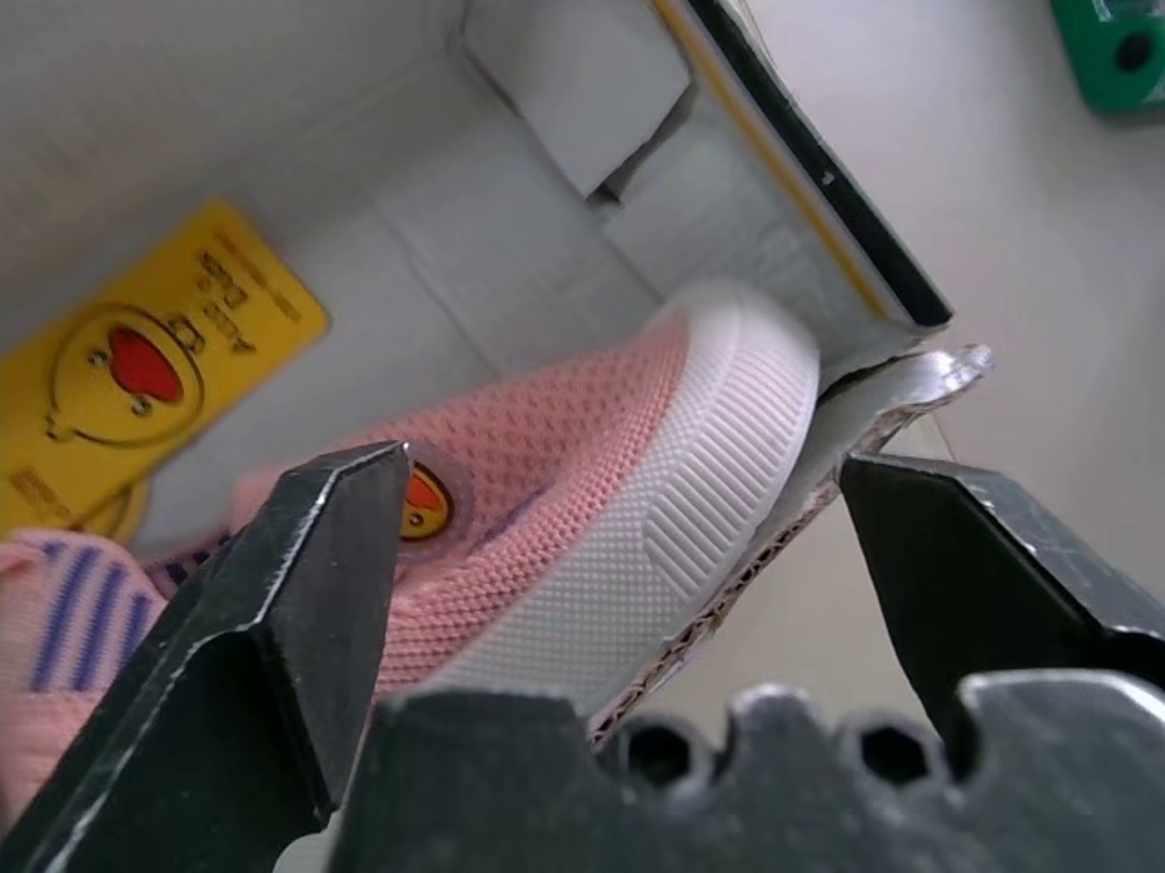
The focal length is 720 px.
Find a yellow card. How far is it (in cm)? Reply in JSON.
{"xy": [155, 355], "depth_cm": 16.2}
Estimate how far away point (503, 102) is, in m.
0.190
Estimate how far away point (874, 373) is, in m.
0.126
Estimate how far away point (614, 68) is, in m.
0.156
